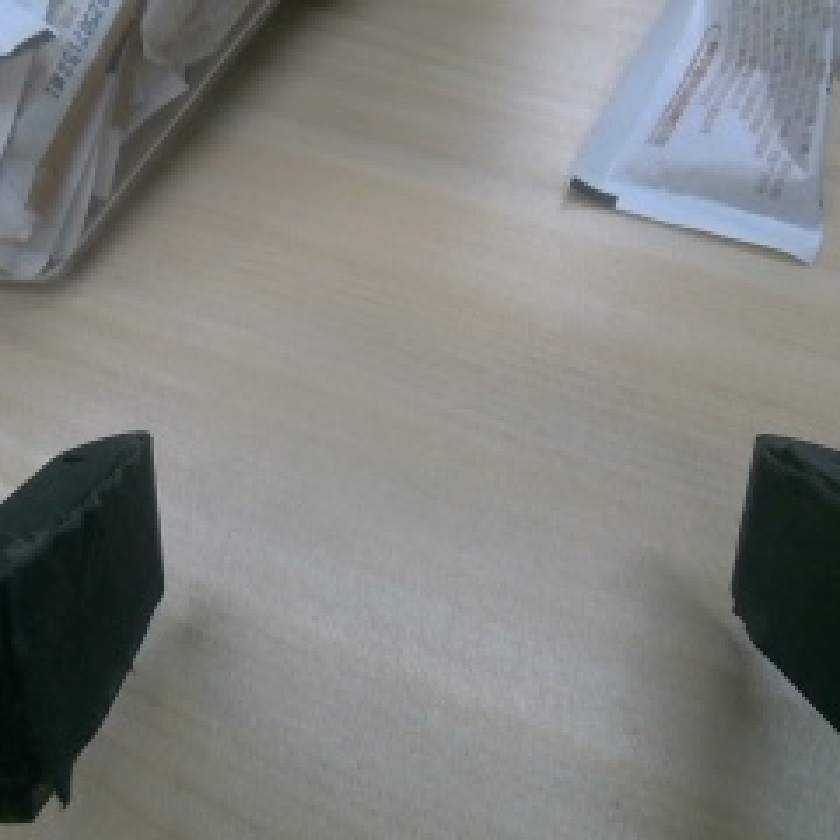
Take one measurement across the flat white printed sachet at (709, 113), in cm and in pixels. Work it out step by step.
Real size ≈ 4.3 cm
Edges: (611, 99), (826, 131)
Size in the image = √((826 - 611)² + (131 - 99)²) = 217 px
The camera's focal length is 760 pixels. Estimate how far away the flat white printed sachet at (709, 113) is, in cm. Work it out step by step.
Depth = focal length · real size / size in the image = 760 · 4.3 / 217 = 15.1 cm
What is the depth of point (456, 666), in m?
0.104
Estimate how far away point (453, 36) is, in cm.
18.7
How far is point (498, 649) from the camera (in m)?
0.105
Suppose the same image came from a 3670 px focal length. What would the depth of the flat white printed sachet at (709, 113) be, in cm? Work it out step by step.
Depth = focal length · real size / size in the image = 3670 · 4.3 / 217 = 72.7 cm
